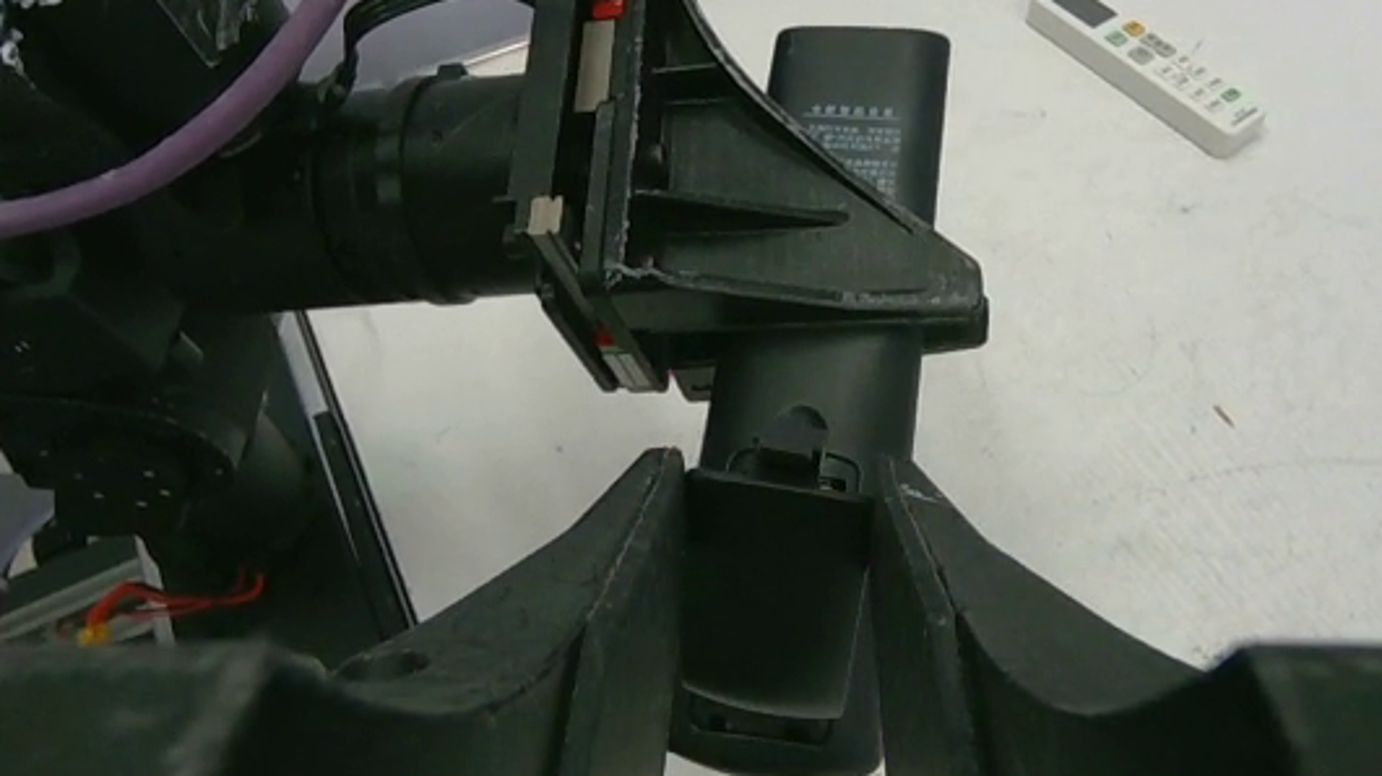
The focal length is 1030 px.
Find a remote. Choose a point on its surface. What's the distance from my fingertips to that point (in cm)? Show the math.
Where the fingertips would meet: pixel (776, 482), depth ≈ 14.9 cm
Remote: pixel (1162, 76), depth ≈ 55.8 cm
Ahead = object depth - fingertip depth = 55.8 - 14.9 = 40.9 cm
Right of the fingertips ≈ 20.3 cm
Down from the fingertips ≈ -17.0 cm
Distance = sqrt(ahead^2 + right^2 + down^2) = sqrt(40.9^2 + 20.3^2 + (-17.0)^2) = 48.7 cm
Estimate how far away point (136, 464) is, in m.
0.312
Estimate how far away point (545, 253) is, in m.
0.216
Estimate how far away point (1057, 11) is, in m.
0.592
